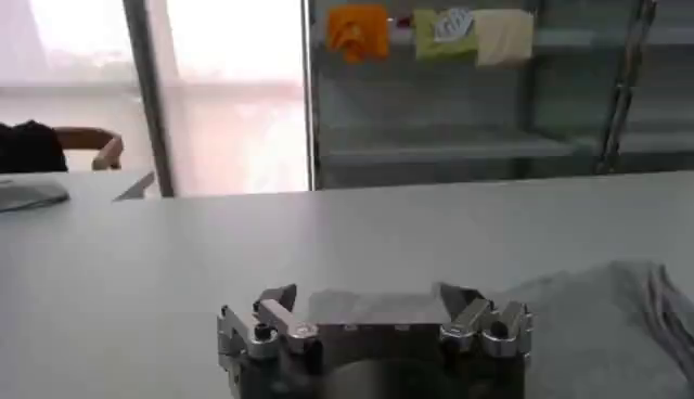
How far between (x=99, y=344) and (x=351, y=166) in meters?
1.275

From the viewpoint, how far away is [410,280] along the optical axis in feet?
1.205

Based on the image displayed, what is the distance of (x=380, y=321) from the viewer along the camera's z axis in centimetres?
30.7

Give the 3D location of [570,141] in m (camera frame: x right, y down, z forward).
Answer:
(0.815, -0.228, 1.300)

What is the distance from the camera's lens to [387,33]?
104.5cm

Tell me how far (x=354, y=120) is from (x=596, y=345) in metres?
1.311

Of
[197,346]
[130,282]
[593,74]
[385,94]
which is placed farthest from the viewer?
[385,94]

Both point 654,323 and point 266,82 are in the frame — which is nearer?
point 654,323

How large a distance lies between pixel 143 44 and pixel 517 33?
57.63 inches

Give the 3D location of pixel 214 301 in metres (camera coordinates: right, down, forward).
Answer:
(-0.128, 0.093, 0.340)

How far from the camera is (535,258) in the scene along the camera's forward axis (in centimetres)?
40.6

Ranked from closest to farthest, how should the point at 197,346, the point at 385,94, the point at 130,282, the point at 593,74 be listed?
the point at 197,346 < the point at 130,282 < the point at 593,74 < the point at 385,94

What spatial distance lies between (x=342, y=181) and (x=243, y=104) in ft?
1.891

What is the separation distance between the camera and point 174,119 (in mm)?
1630

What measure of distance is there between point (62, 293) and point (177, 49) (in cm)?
147.2

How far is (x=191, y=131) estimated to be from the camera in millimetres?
1652

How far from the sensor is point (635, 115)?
1653 mm

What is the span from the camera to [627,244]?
1.434 ft

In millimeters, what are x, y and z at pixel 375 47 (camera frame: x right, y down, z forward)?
(80, -457, 1042)

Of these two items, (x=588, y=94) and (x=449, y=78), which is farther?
(x=449, y=78)

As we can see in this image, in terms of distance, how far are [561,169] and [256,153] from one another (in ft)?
4.269

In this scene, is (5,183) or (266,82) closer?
(5,183)

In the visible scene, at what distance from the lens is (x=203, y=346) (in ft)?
0.937
